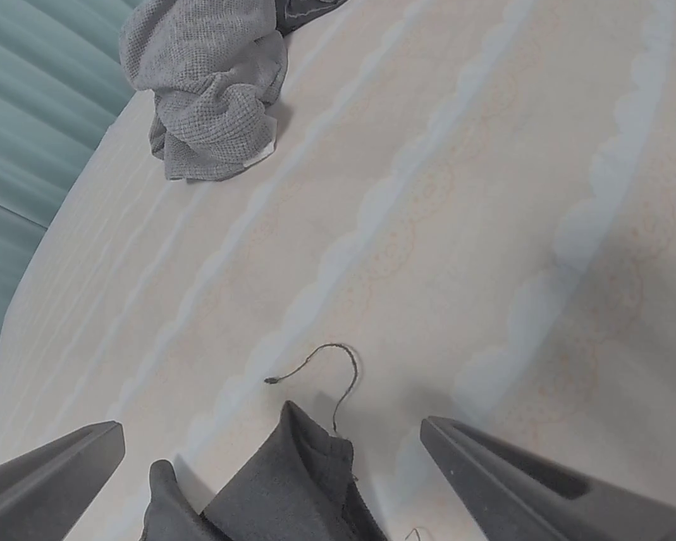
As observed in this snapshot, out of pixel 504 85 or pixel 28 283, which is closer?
pixel 504 85

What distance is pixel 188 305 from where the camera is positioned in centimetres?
19.2

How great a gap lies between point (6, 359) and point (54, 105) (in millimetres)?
969

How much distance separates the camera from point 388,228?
139 millimetres

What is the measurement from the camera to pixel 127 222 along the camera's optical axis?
0.33 metres

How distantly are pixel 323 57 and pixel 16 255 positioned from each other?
1658 millimetres

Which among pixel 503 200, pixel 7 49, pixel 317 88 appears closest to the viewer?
pixel 503 200

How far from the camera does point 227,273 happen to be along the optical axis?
0.18 m

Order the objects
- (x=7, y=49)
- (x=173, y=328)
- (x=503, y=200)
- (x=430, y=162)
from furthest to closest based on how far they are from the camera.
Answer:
1. (x=7, y=49)
2. (x=173, y=328)
3. (x=430, y=162)
4. (x=503, y=200)

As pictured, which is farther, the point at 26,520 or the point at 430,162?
the point at 430,162

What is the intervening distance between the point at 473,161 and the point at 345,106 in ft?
0.31

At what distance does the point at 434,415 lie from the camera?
102 mm

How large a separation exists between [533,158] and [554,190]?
16 millimetres

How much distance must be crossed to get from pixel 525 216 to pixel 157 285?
0.776 feet

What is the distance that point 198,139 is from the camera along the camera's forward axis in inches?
7.50

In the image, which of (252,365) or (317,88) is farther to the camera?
(317,88)

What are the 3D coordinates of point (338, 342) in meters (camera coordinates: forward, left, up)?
(0.131, 0.000, -0.028)

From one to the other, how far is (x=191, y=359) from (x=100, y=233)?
34.3 centimetres

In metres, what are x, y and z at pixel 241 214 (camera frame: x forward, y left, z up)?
(0.199, 0.060, 0.035)

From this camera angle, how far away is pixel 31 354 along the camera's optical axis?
0.40m

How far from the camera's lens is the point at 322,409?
122 millimetres

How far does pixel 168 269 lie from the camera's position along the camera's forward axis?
225mm

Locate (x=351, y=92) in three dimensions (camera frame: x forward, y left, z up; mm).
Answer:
(191, -12, 110)
